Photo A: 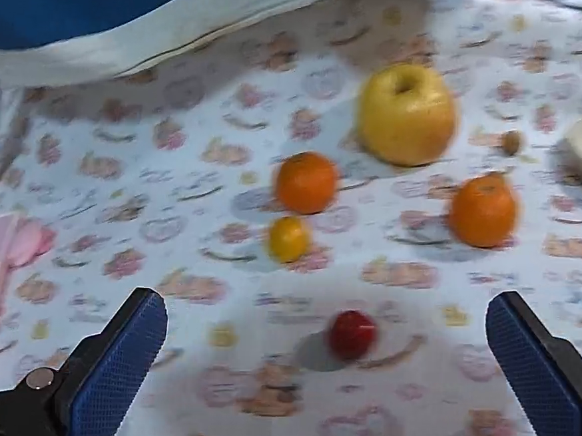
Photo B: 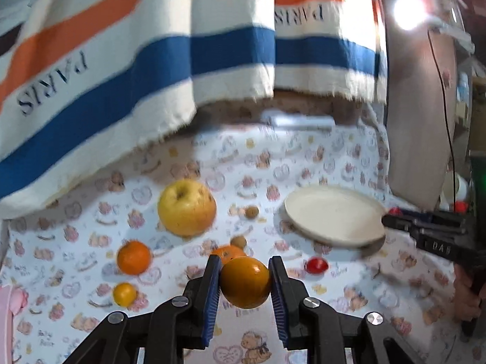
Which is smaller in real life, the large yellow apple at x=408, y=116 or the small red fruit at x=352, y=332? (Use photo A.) the small red fruit
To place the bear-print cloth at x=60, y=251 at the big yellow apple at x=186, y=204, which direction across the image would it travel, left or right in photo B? right
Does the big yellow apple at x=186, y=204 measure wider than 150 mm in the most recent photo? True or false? false
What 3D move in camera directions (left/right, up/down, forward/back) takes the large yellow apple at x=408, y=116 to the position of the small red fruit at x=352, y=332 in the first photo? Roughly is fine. left 53 mm, down 125 mm, back 125 mm
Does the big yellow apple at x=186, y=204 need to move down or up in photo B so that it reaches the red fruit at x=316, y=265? down
